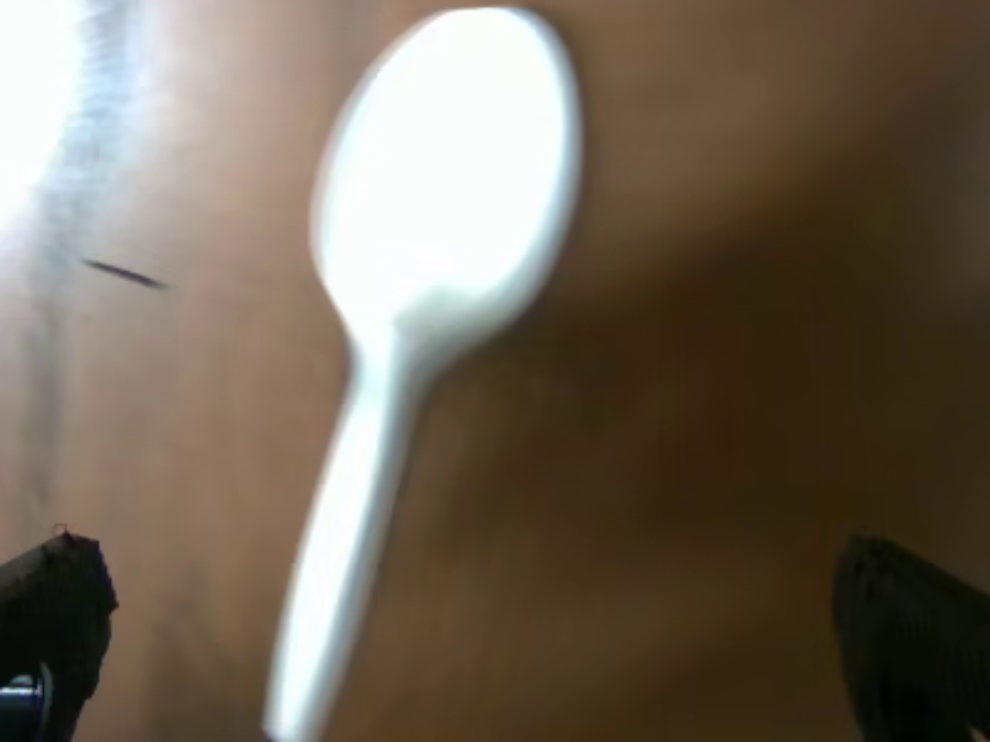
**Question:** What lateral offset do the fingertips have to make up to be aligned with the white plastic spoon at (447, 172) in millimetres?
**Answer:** 2 left

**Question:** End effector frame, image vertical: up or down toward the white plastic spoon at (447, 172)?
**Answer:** up

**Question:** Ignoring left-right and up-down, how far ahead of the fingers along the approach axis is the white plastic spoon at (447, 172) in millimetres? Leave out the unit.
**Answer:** 70

